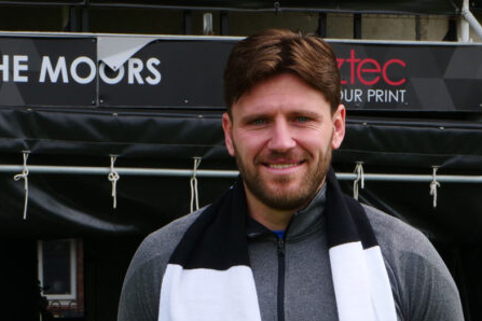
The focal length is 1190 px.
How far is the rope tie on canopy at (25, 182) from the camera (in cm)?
477.3
